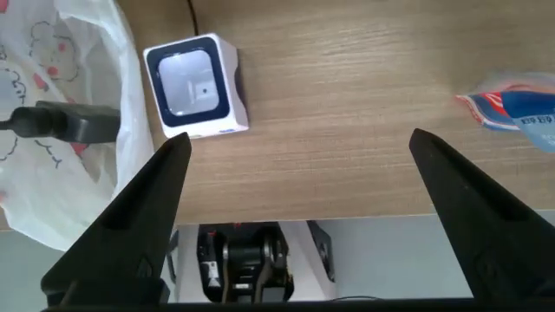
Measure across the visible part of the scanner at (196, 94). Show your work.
Physical size ≈ 10.9 cm
Opposite edges: (187, 38), (203, 136)
Apparent size = √((203 - 187)² + (136 - 38)²) = 99 px
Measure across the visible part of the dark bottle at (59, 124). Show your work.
Physical size ≈ 4.2 cm
Opposite edges: (58, 139), (62, 102)
Apparent size = √((62 - 58)² + (139 - 102)²) = 37 px
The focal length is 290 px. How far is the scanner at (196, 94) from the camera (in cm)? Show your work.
Distance from the camera = focal length · physical size / apparent size = 290 · 10.9 / 99 = 31.9 cm
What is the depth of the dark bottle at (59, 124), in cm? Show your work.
Distance from the camera = focal length · physical size / apparent size = 290 · 4.2 / 37 = 32.9 cm
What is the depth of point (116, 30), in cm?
32.4
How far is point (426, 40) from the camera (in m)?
0.330
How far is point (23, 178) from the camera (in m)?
0.344
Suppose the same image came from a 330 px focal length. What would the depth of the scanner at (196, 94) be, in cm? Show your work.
Distance from the camera = focal length · physical size / apparent size = 330 · 10.9 / 99 = 36.3 cm
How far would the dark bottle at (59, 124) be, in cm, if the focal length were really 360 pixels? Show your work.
Distance from the camera = focal length · physical size / apparent size = 360 · 4.2 / 37 = 40.9 cm
